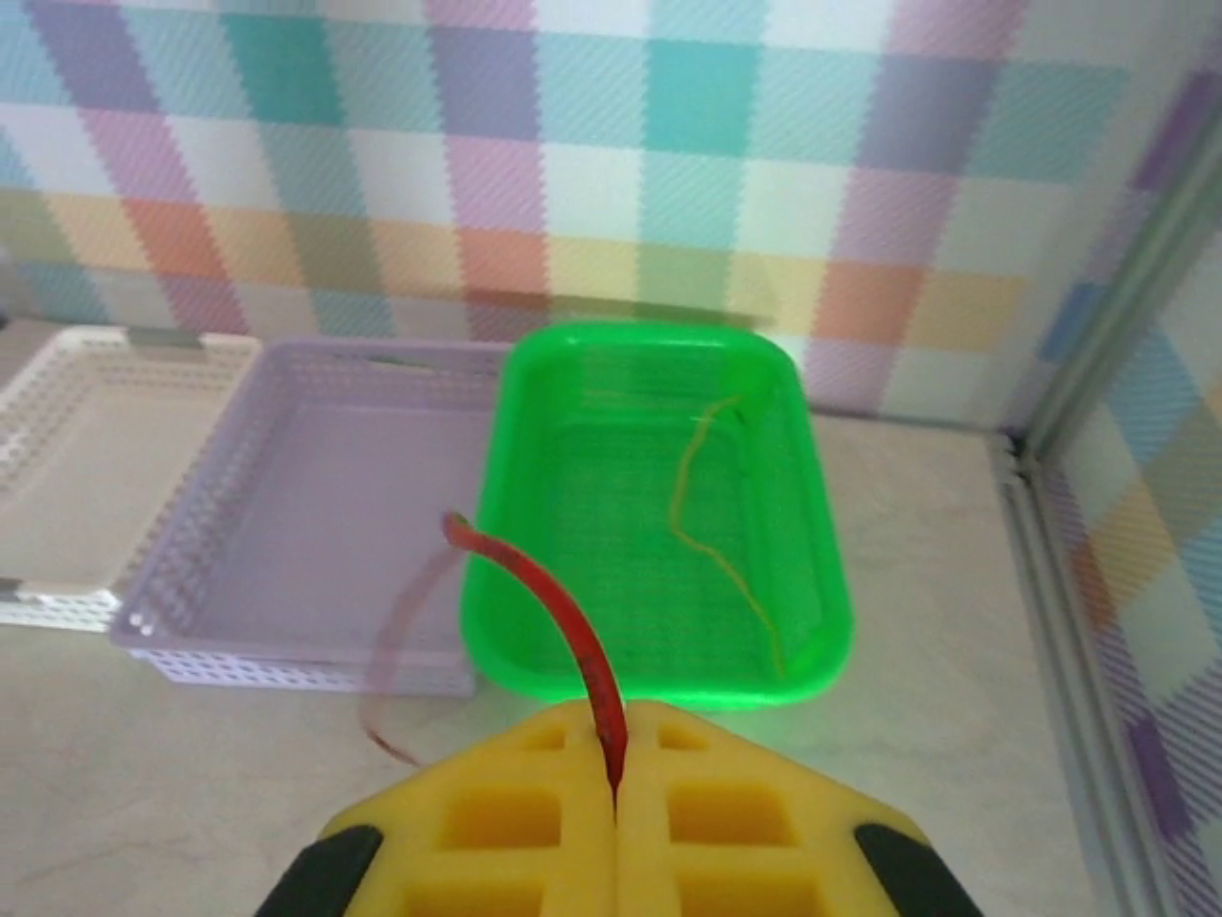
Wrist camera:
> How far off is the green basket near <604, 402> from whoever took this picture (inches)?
roughly 29.7 inches
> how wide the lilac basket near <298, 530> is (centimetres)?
roughly 20.6 centimetres
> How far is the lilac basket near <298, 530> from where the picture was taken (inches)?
roughly 26.1 inches
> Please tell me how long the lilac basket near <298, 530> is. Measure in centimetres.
roughly 34.1 centimetres
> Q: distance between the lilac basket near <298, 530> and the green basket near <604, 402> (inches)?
roughly 12.2 inches
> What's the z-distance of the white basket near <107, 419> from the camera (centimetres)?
roughly 75.3 centimetres
